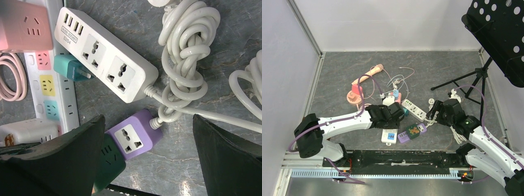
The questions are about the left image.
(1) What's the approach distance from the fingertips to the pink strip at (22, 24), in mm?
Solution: 130 mm
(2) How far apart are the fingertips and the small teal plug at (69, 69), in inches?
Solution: 5.9 in
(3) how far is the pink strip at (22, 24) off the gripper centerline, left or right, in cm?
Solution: 16.0 cm to the left
